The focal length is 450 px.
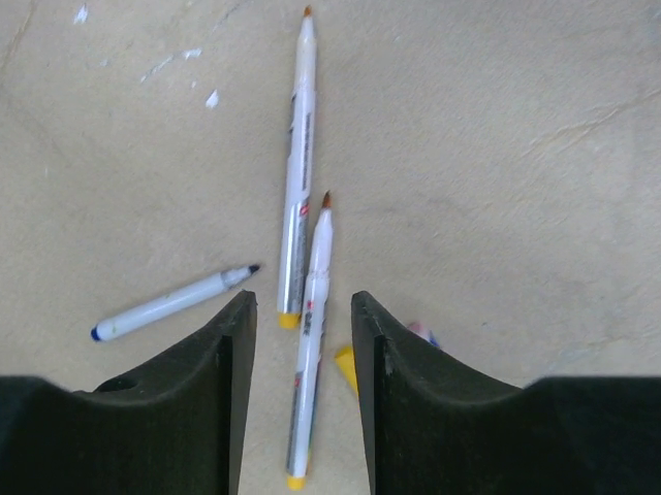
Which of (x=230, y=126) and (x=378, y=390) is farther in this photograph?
(x=230, y=126)

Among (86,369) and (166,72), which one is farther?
(86,369)

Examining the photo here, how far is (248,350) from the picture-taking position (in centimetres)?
12.5

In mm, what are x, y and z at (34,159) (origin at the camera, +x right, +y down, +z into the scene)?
(-140, -42, 202)

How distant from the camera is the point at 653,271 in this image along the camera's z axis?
0.609ft

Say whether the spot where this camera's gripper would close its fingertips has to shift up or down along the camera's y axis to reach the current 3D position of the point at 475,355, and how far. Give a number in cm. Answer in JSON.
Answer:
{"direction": "down", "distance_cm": 2.9}

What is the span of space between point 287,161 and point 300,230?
0.030m

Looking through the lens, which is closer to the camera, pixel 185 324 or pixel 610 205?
pixel 610 205

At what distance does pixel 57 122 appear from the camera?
199 millimetres

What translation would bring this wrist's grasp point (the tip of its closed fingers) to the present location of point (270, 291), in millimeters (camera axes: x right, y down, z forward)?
(-18, 2, 52)

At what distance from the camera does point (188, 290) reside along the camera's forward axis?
0.199 metres

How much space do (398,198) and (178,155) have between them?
99mm

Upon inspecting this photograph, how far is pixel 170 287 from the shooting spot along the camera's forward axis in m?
0.204

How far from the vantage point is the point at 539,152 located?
18.4 centimetres

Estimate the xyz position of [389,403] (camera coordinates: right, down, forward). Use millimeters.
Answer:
(11, 29, 81)

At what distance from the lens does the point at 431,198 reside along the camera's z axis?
18.9 cm

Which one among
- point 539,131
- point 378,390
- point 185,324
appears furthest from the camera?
point 185,324

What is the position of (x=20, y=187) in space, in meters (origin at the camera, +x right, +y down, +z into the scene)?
(-0.149, -0.029, 0.205)

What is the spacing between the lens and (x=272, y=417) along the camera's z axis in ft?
0.680

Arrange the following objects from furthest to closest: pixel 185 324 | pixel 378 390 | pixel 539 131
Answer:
1. pixel 185 324
2. pixel 539 131
3. pixel 378 390

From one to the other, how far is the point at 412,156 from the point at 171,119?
106 mm

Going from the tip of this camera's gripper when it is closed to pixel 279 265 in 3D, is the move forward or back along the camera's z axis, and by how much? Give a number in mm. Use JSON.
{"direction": "forward", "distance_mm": 50}

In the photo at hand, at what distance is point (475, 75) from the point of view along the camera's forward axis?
182 mm

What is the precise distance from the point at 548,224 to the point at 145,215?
175 millimetres

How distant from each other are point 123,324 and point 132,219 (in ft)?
0.161

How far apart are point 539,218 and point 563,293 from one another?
0.109ft

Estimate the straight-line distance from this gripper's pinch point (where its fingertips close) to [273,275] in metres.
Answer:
0.054
